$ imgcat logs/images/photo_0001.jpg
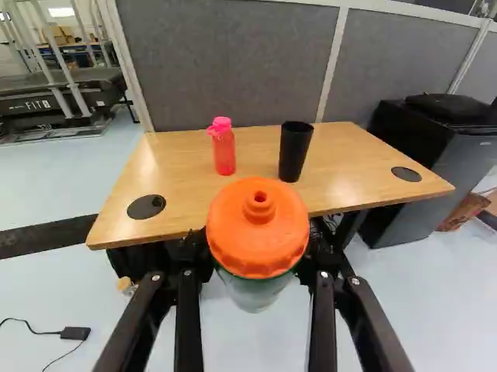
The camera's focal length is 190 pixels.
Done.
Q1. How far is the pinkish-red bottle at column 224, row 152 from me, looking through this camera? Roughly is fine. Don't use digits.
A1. fifty-six centimetres

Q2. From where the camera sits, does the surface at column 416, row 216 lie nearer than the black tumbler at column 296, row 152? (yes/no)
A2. no

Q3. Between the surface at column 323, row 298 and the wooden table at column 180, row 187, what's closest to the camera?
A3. the surface at column 323, row 298

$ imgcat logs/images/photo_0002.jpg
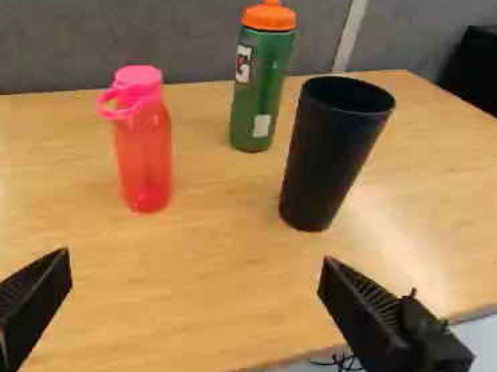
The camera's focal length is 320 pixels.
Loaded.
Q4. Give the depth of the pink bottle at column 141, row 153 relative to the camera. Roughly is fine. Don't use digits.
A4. thirty-five centimetres

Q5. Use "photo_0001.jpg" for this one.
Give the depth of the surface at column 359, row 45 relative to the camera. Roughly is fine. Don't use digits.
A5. eighty-three centimetres

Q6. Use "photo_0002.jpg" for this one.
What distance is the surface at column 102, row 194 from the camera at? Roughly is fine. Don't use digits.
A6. forty-one centimetres

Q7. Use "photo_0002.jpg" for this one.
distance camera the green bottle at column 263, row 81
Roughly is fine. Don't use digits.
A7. forty-six centimetres

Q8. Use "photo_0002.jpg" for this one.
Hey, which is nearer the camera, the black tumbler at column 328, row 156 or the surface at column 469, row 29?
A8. the black tumbler at column 328, row 156

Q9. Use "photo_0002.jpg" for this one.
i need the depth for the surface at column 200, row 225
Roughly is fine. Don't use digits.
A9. forty centimetres

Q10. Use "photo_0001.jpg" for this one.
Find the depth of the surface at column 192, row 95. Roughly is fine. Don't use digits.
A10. eighty-one centimetres

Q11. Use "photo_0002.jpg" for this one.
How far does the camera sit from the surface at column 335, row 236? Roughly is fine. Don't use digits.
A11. forty-two centimetres

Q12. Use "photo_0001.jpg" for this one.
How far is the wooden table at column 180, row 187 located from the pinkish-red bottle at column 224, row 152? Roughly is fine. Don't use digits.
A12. seventeen centimetres

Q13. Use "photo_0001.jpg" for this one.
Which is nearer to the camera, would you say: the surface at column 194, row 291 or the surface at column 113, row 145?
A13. the surface at column 194, row 291

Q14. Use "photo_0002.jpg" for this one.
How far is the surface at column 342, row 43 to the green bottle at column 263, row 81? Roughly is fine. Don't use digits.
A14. forty-nine centimetres

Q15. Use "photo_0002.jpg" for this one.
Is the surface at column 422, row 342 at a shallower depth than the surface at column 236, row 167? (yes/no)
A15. yes

